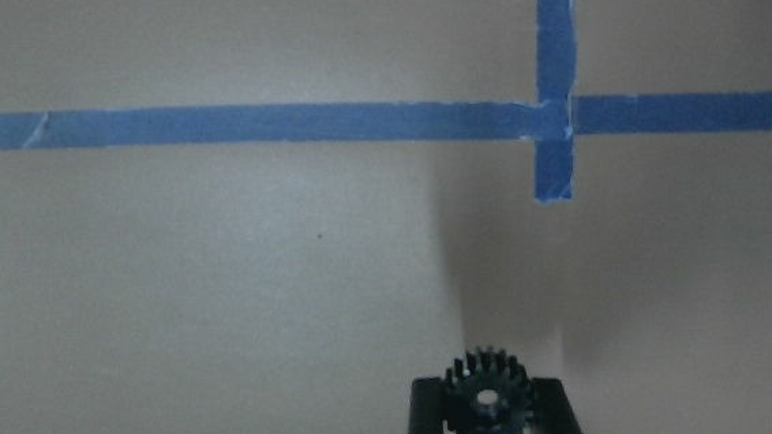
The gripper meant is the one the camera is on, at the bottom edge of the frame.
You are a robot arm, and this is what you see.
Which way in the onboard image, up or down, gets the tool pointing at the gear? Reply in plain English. In my own camera frame, to point at the gear I have to go up.
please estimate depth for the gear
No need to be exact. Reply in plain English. The gear lies at roughly 15 centimetres from the camera.
